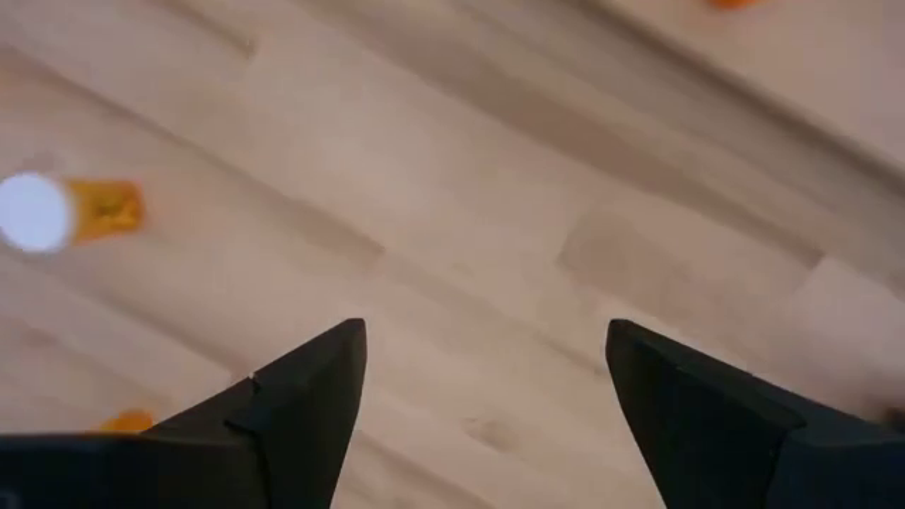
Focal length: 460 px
Question: How much approach distance remains between the fingertips and the white cap? Give it in cm. A rough figure will do.
Answer: 16 cm.

Question: Figure out whether the white cap lies left or right of the hand.
Answer: Left.

